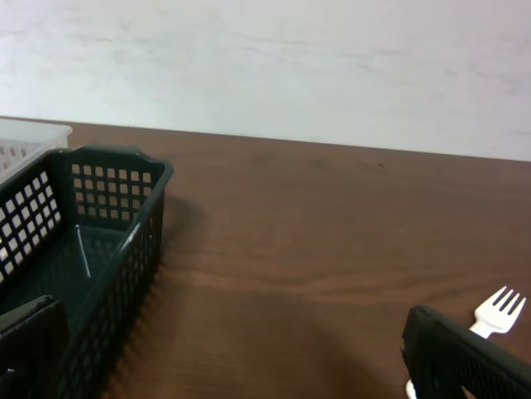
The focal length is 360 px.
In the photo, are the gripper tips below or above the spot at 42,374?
above
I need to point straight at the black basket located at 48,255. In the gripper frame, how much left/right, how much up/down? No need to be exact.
left by 0.18 metres / down by 0.12 metres
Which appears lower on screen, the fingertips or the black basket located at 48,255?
the fingertips
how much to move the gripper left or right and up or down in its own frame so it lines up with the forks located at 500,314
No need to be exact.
right by 0.23 metres / down by 0.15 metres
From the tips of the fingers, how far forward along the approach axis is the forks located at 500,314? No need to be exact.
0.17 metres
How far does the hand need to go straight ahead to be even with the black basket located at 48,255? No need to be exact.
0.22 metres
